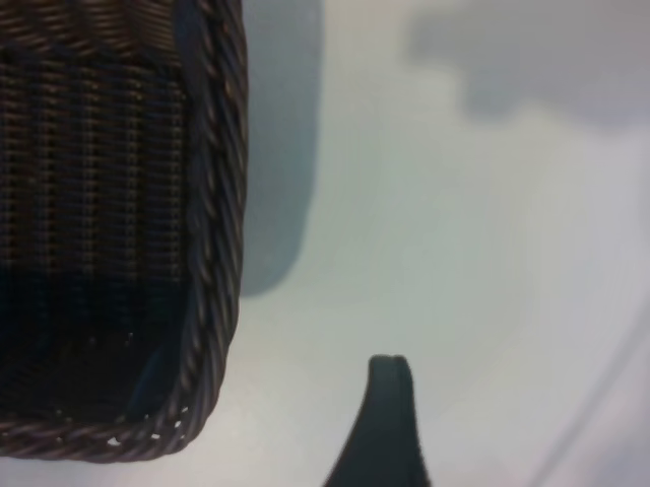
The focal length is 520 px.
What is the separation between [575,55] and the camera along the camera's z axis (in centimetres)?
27.9

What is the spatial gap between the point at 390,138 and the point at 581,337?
0.15 metres

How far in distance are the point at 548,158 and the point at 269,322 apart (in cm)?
17.7

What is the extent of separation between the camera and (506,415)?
0.29m

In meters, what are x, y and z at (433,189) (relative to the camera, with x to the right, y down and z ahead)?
(0.057, -0.024, 0.287)

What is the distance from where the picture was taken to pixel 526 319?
28.8 cm

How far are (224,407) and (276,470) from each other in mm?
45

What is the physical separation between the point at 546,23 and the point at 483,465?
24.2cm

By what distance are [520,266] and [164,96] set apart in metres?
0.21

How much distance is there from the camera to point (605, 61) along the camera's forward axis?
0.926 ft

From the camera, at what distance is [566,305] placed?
287 millimetres

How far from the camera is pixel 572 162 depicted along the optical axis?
0.935 ft

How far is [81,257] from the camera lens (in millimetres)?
272

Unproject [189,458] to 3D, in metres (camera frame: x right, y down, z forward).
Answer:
(-0.077, 0.126, 0.292)

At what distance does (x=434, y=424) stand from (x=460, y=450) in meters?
0.02

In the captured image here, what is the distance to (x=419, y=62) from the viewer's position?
28.5 cm

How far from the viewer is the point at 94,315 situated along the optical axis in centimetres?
27.3

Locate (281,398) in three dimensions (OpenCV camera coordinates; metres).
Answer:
(-0.026, 0.092, 0.291)
